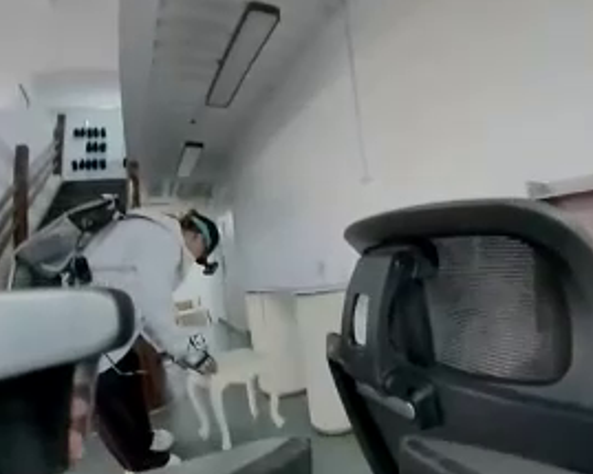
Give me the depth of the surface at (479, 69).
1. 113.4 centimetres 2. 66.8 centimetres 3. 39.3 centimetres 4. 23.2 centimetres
1.

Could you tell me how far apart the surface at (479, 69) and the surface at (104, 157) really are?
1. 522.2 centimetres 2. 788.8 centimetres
2.

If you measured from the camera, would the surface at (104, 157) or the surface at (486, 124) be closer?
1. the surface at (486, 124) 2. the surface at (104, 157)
1.

